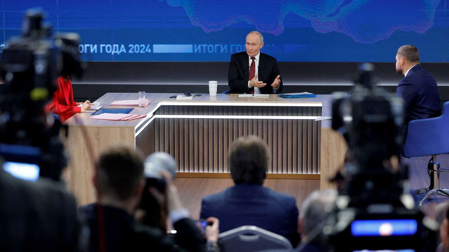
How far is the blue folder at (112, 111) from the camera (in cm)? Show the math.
Edges: (95, 111), (132, 110)
Actual size ≈ 30.6 cm
Size in the image = sqrt((132 - 95)^2 + (111 - 110)^2) = 37 px
Focal length ≈ 1080 px
Depth = focal length * actual size / size in the image = 1080 * 30.6 / 37 = 893.2 cm
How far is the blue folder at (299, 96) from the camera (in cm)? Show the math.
Edges: (278, 96), (316, 95)
Actual size ≈ 35.5 cm
Size in the image = sqrt((316 - 278)^2 + (96 - 95)^2) = 38 px
Depth = focal length * actual size / size in the image = 1080 * 35.5 / 38 = 1008.9 cm
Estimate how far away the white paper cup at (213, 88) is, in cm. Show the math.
Edges: (213, 80), (213, 96)
Actual size ≈ 14.9 cm
Size in the image = 96 - 80 = 16 px
Depth = focal length * actual size / size in the image = 1080 * 14.9 / 16 = 1005.8 cm
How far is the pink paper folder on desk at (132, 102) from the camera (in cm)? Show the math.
Edges: (110, 103), (149, 102)
Actual size ≈ 33.5 cm
Size in the image = sqrt((149 - 110)^2 + (103 - 102)^2) = 39 px
Depth = focal length * actual size / size in the image = 1080 * 33.5 / 39 = 927.7 cm
